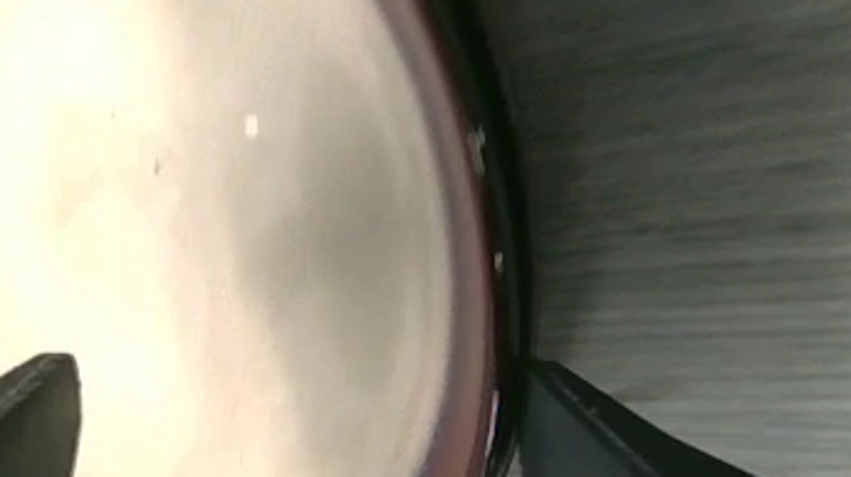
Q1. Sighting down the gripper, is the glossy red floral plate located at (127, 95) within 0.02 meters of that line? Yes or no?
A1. No

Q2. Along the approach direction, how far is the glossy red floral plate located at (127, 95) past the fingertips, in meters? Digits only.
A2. 0.069

